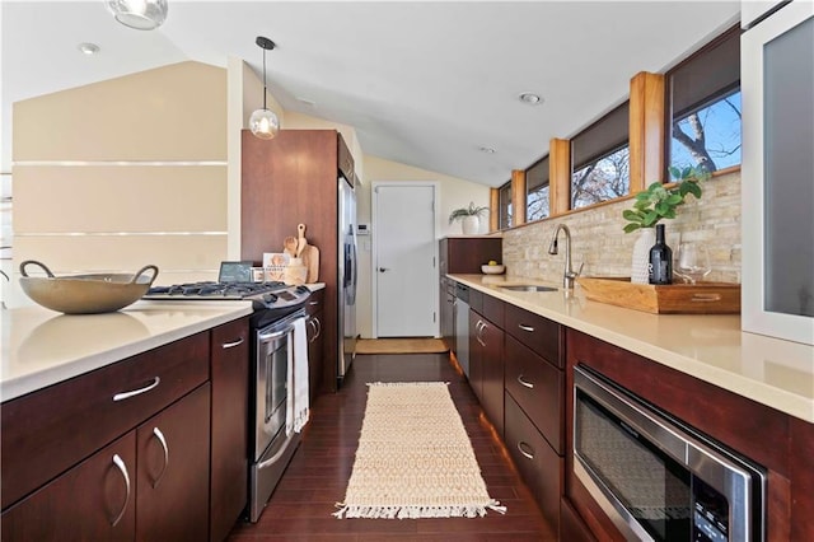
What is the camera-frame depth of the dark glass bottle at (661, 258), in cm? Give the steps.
Opposite edges: (660, 223), (660, 285)
Actual span parallel to the image plane ≈ 23.1 cm
Apparent span = 285 − 223 = 62 px
Focal length ≈ 370 px
Distance from the camera = focal length × actual span / apparent span = 370 × 23.1 / 62 = 137.9 cm
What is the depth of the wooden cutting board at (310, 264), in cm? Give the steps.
Opposite edges: (310, 244), (310, 284)
Actual span parallel to the image plane ≈ 32.9 cm
Apparent span = 284 − 244 = 40 px
Distance from the camera = focal length × actual span / apparent span = 370 × 32.9 / 40 = 304.3 cm
